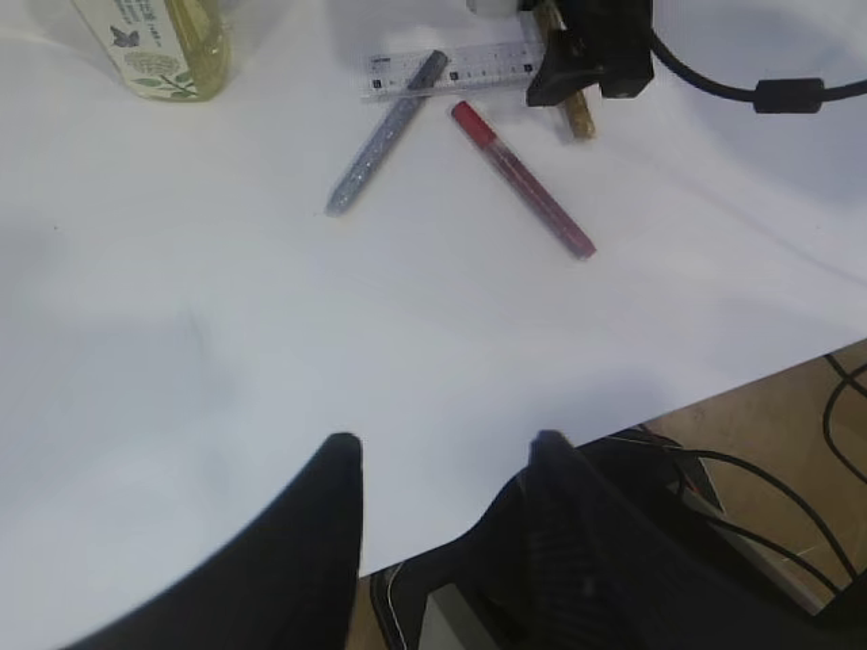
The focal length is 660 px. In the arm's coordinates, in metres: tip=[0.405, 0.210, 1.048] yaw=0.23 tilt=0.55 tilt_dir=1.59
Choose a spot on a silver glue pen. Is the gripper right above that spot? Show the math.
Silver glue pen: pixel (404, 109)
Spot straight below the gripper: (379, 435)
Offset right in the image ≈ 0.011 m
Offset up in the image ≈ 0.205 m
Image right, in the arm's axes = (cos(yaw), sin(yaw)) = (cos(0.23), sin(0.23)) = (0.974, 0.228)
Image up, in the arm's axes = (-sin(yaw), cos(yaw)) = (-0.228, 0.974)
Move = offset right × image right + offset up × image up = 0.011 × (0.974, 0.228) + 0.205 × (-0.228, 0.974) = (-0.036, 0.202) m
New position = tip + move = (0.405, 0.210) + (-0.036, 0.202) = (0.369, 0.412) m
Distance to move = √((-0.036)² + 0.202²) = 0.205 m
Lined up (within 0.02 m)? 0.205 ≥ 0.02, so no
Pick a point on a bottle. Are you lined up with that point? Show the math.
Bottle: pixel (167, 46)
Spot straight below the gripper: (379, 435)
Offset right in the image ≈ -0.118 m
Offset up in the image ≈ 0.203 m
Image right, in the arm's axes = (cos(yaw), sin(yaw)) = (cos(0.23), sin(0.23)) = (0.974, 0.228)
Image up, in the arm's axes = (-sin(yaw), cos(yaw)) = (-0.228, 0.974)
Move = offset right × image right + offset up × image up = -0.118 × (0.974, 0.228) + 0.203 × (-0.228, 0.974) = (-0.161, 0.171) m
New position = tip + move = (0.405, 0.210) + (-0.161, 0.171) = (0.244, 0.381) m
Distance to move = √((-0.161)² + 0.171²) = 0.235 m
Lined up (within 0.02 m)? 0.235 ≥ 0.02, so no
